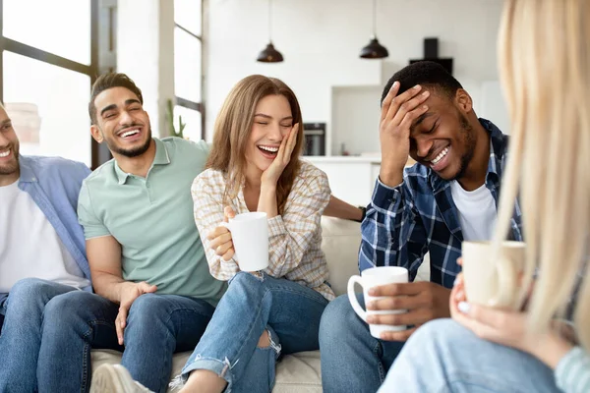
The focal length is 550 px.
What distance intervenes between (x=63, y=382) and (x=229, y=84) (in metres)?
5.95

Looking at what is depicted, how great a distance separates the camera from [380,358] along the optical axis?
1.27 meters

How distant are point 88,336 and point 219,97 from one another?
585 cm

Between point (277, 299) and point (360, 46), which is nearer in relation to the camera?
point (277, 299)

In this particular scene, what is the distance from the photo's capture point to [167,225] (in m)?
1.79

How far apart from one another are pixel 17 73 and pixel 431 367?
3458mm

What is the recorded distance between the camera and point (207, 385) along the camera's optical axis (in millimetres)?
1216

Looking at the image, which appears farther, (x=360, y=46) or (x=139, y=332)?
(x=360, y=46)

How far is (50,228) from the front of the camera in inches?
72.9

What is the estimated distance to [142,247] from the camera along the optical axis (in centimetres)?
181

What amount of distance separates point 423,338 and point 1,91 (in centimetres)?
311

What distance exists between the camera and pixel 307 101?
6812mm

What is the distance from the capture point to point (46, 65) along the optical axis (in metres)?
3.75

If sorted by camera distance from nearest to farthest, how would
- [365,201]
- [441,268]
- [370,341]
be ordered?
[370,341] < [441,268] < [365,201]

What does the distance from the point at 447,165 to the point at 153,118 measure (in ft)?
12.7

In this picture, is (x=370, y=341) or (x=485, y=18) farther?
(x=485, y=18)

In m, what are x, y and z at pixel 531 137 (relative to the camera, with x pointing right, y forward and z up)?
(0.28, 0.67, 0.07)

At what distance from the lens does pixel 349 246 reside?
1.95 meters

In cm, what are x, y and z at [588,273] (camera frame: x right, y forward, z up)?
(34, 65, -9)

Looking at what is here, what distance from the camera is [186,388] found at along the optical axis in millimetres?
1193

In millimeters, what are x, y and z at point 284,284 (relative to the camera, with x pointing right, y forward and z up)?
(-27, 1454, -231)

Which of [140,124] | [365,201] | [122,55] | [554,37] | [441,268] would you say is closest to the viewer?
[554,37]

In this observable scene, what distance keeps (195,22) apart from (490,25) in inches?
143
